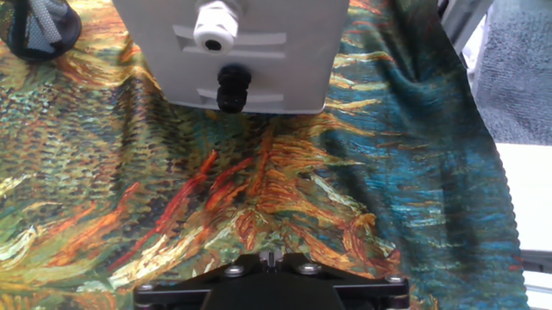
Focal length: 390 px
Q: Quick check: how far is the white knob at (216, 25) from the black knob at (233, 86)?
A: roughly 0.088 m
Q: How wide should I open the fingers to get around the black knob at (233, 86)?
A: 0.024 m
Q: How do the black knob at (233, 86) and the white knob at (216, 25) compare, which is closer to the camera?
A: Closer: the white knob
